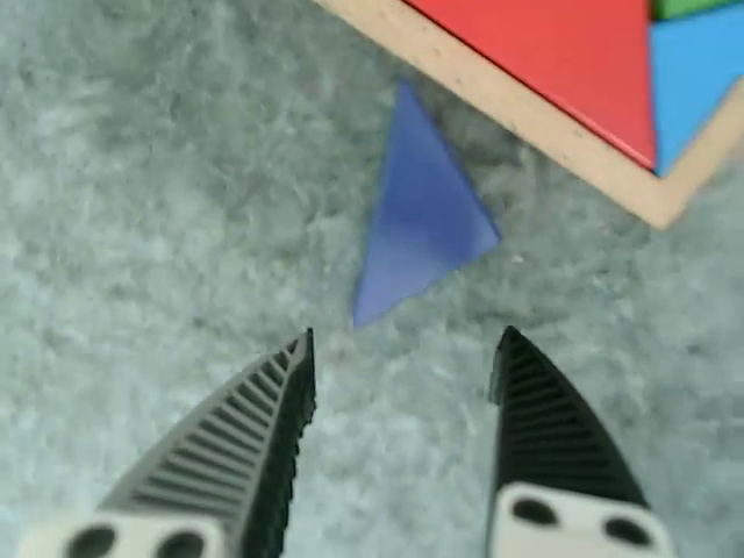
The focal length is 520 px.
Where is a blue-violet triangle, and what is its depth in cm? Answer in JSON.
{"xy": [424, 222], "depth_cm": 14.1}
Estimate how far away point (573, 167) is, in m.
0.13
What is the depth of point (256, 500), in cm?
8.1
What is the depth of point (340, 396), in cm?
16.7
